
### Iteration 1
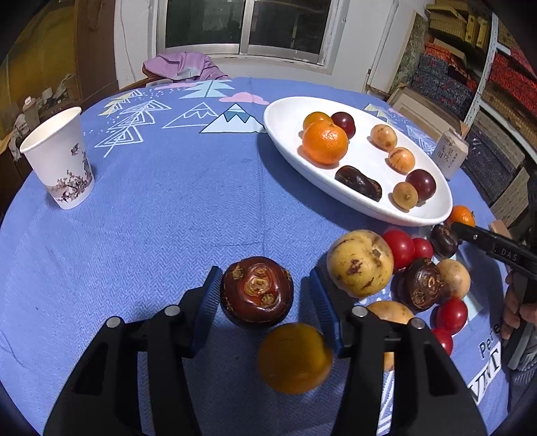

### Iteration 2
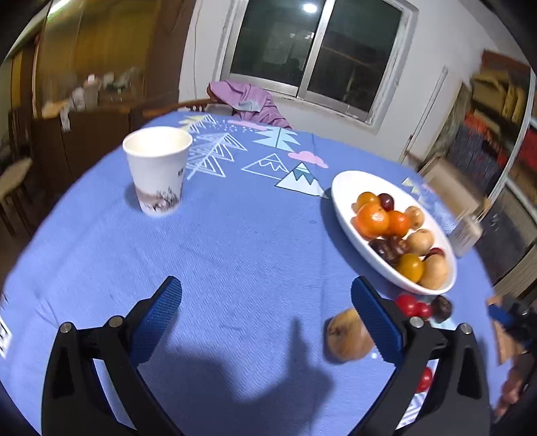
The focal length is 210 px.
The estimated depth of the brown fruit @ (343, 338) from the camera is 12.9 cm.
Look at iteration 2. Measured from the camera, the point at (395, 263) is 19.7 cm away.
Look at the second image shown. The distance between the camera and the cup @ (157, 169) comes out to 16.6 cm.
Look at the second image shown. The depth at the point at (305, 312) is 17.0 cm.
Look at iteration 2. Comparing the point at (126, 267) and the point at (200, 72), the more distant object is the point at (200, 72).
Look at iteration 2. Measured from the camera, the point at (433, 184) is 109.2 cm away.
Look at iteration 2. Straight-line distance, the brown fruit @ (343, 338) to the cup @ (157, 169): 21.1 cm.
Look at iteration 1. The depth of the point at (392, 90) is 108.9 cm.
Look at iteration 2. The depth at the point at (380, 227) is 23.3 cm.
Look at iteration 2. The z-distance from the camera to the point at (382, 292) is 20.2 cm.
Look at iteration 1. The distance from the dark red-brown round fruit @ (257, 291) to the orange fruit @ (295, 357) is 4.0 cm.
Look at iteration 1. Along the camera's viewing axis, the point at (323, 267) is 13.7 cm out.
